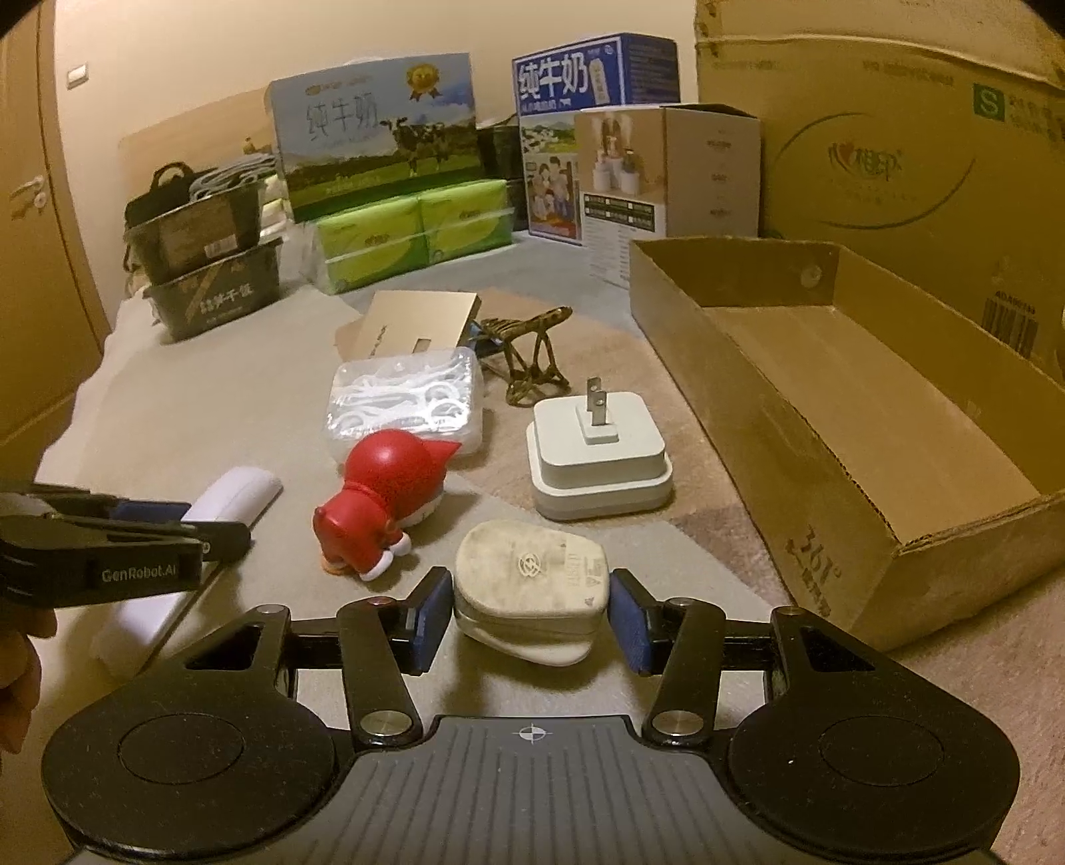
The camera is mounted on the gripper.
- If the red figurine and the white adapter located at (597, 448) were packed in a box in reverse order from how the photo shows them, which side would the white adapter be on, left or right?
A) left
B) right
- A
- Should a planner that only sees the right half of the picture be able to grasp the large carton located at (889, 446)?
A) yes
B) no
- A
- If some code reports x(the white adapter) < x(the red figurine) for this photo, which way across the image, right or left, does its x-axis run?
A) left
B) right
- A
